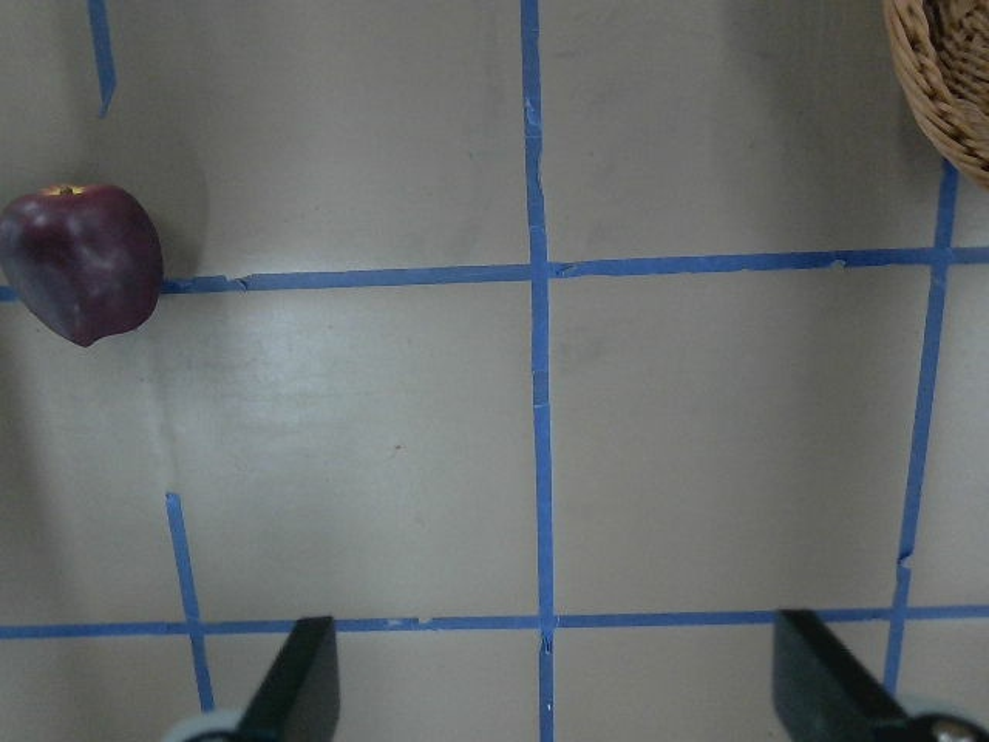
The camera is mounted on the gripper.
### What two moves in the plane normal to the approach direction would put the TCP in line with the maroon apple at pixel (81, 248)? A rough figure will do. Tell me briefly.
Roughly 22 cm left and 10 cm up.

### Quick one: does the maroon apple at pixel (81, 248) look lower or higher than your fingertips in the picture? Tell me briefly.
The maroon apple at pixel (81, 248) is higher in the picture.

